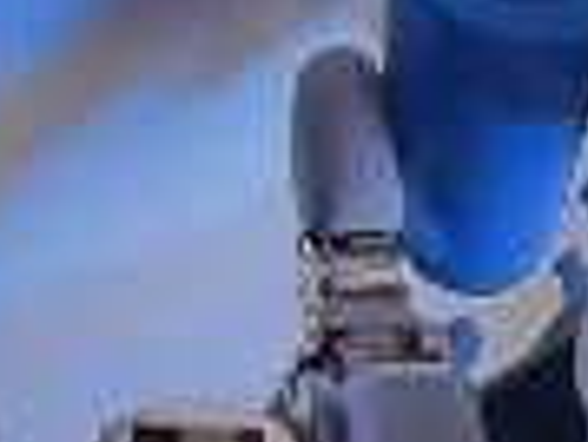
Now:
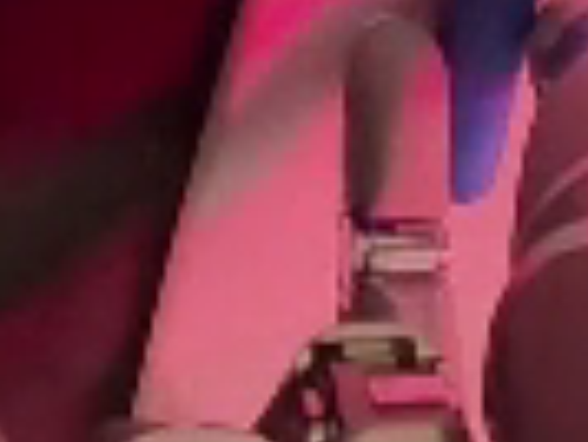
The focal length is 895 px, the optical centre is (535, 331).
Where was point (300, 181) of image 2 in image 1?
out of view
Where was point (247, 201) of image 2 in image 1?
out of view
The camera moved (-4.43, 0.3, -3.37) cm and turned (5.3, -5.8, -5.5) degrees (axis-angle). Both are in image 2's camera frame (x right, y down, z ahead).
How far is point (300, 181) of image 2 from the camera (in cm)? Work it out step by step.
In image 1: out of view, so can't triangulate
Estimated depth ~ 14.0 cm
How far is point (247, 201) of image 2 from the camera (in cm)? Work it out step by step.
In image 1: out of view, so can't triangulate
Estimated depth ~ 13.6 cm
